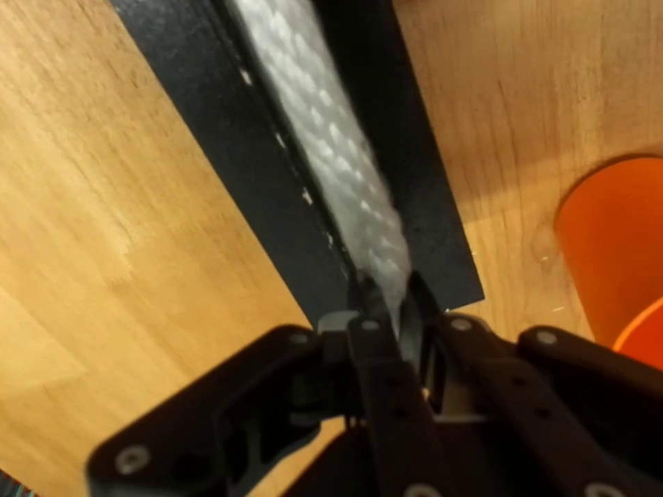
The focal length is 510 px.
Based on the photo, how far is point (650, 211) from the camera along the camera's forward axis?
0.639 ft

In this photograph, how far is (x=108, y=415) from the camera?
13.53 inches

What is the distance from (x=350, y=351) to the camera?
0.384 feet

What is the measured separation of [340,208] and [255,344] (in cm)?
5.6

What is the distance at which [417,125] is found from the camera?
15.4cm

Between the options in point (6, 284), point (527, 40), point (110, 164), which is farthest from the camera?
point (6, 284)

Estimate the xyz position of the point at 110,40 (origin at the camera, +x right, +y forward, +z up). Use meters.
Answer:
(-0.085, 0.190, 0.080)

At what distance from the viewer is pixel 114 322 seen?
11.31 inches

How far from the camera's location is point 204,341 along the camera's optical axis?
11.72 inches

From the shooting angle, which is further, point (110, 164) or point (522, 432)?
point (110, 164)

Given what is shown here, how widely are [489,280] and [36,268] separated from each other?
0.240 meters

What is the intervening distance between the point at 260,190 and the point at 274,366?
72mm

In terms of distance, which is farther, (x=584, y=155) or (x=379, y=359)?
(x=584, y=155)

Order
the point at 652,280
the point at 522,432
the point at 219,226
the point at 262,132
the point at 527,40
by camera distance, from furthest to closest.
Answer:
the point at 219,226
the point at 527,40
the point at 652,280
the point at 262,132
the point at 522,432

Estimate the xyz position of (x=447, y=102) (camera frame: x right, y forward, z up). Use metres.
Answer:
(0.047, 0.211, 0.060)

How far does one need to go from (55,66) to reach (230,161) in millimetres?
98

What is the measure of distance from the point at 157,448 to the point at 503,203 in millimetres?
199

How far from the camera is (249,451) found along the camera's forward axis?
10.1 centimetres

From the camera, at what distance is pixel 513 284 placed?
10.77 inches

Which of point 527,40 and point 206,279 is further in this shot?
point 206,279

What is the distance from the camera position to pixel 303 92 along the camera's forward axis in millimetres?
134

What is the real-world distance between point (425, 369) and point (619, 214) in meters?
0.116

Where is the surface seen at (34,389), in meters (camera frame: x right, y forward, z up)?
(-0.198, 0.325, -0.094)
